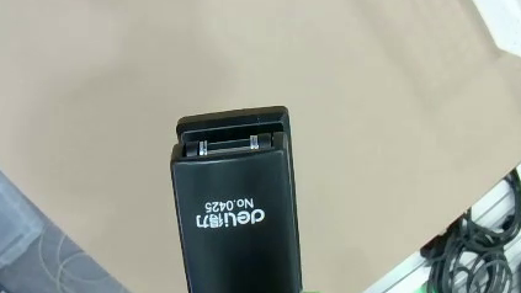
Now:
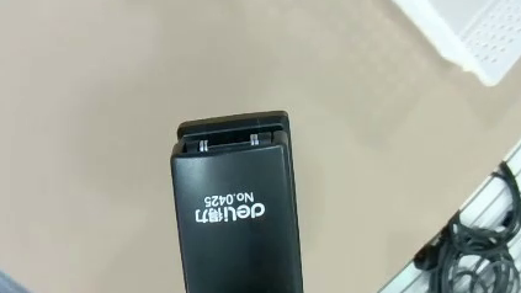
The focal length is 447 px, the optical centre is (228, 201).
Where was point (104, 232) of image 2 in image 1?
[144, 155]
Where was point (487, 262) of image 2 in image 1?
[482, 262]
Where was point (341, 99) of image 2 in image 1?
[406, 62]
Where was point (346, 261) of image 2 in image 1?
[380, 225]
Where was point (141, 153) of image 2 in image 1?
[205, 75]
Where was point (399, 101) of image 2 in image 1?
[454, 76]
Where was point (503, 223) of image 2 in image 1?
[502, 226]
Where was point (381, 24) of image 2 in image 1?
[451, 2]
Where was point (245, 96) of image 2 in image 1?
[321, 39]
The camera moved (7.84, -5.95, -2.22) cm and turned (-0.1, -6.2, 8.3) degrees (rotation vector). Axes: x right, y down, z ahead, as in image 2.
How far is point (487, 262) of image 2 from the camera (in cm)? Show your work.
Same point in image 1: (482, 262)
Lens distortion: too large to triangulate
Depth by eye: about 56.7 cm
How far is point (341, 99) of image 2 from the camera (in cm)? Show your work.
Same point in image 1: (406, 62)
Lens distortion: too large to triangulate
Depth by eye: about 35.8 cm
